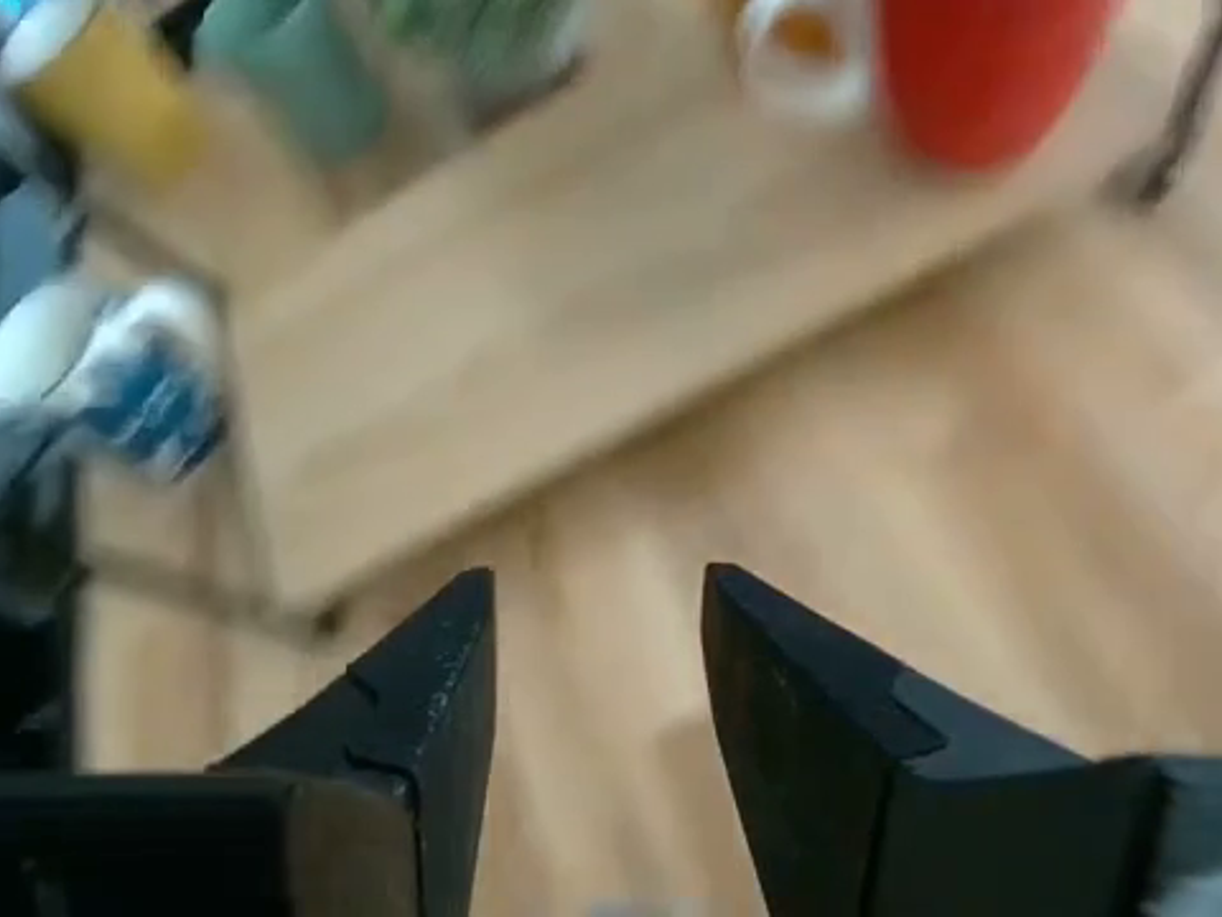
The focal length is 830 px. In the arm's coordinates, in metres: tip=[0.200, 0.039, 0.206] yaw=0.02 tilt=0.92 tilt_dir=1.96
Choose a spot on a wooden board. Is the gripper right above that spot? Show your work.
Wooden board: pixel (658, 230)
Where the gripper would land: (829, 781)
Offset right in the image ≈ -0.031 m
Offset up in the image ≈ 0.220 m
Image right, in the arm's axes = (cos(yaw), sin(yaw)) = (cos(0.02), sin(0.02)) = (1.000, 0.020)
Image up, in the arm's axes = (-sin(yaw), cos(yaw)) = (-0.020, 1.000)
Move = offset right × image right + offset up × image up = -0.031 × (1.000, 0.020) + 0.220 × (-0.020, 1.000) = (-0.035, 0.219) m
New position = tip + move = (0.200, 0.039) + (-0.035, 0.219) = (0.165, 0.258) m
Length of the move = √((-0.035)² + 0.219²) = 0.222 m
Lined up (within 0.02 m)? 0.222 ≥ 0.02, so no
